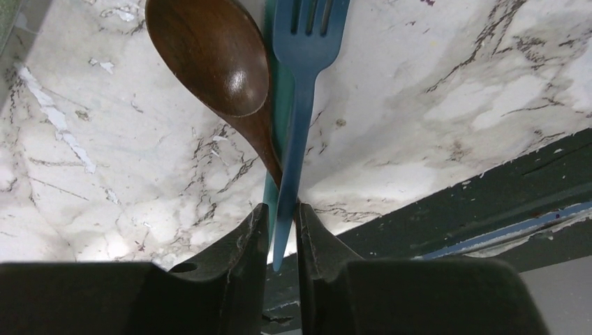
> What depth would a depth sensor at the camera report for the point at (135,31)?
About 4.0in
> What is the distance between the camera and the point at (125,162)?
About 5.9in
> what is distance of the point at (320,137) to the camera
About 5.3in
